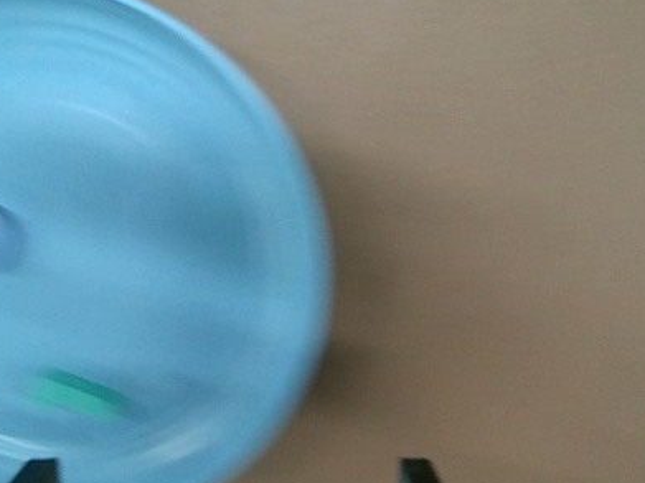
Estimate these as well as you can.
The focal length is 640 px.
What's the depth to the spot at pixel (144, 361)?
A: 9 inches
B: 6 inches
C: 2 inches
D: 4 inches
A
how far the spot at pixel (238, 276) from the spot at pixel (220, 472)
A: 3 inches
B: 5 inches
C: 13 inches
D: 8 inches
A
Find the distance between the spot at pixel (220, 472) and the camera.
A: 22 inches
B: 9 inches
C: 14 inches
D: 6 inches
B
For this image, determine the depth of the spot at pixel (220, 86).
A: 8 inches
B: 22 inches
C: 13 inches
A
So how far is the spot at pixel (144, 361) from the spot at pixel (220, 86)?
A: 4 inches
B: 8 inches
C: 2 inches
A
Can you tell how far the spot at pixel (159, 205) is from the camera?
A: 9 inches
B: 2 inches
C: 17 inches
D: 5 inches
A
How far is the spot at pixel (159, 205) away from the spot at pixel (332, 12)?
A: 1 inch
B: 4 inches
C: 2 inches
B
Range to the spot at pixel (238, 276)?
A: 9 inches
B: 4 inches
A
